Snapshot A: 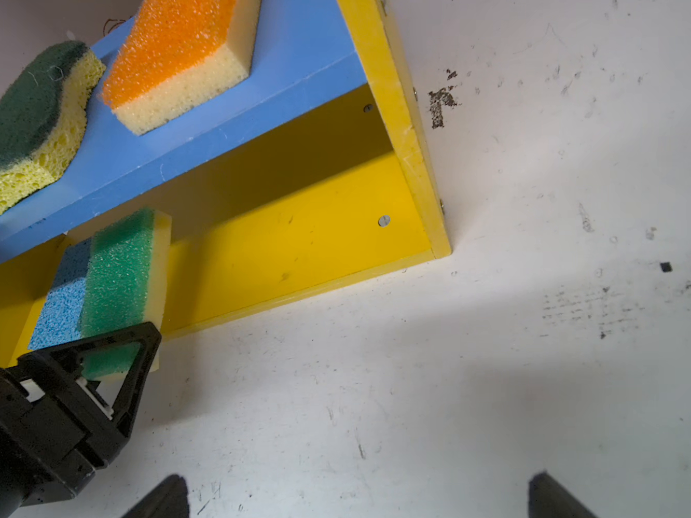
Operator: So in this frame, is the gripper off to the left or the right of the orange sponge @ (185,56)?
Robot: right
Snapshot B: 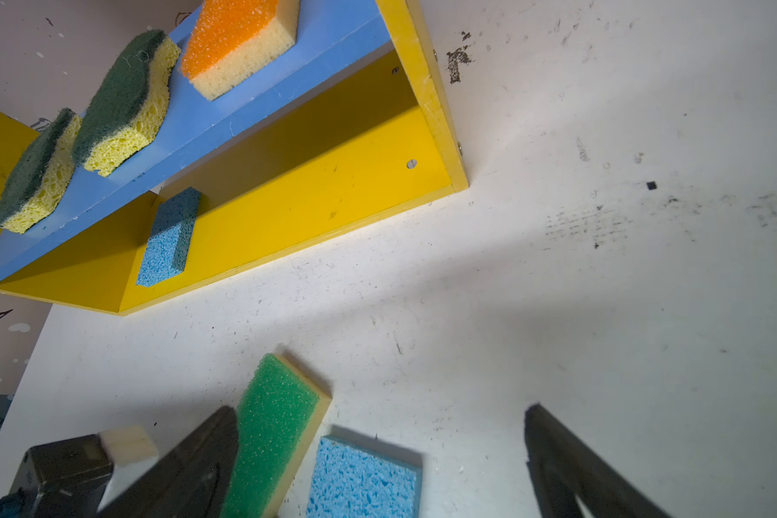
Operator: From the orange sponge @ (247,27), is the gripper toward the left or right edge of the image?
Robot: right
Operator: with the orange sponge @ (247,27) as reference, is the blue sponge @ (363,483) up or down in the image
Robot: down
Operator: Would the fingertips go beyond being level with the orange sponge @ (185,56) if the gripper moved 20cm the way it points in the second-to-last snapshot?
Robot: yes
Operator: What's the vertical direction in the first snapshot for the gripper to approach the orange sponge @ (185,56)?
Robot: up
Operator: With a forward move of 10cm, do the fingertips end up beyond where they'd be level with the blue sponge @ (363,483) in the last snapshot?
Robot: yes
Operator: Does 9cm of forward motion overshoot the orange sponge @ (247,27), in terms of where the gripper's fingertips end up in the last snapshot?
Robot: no
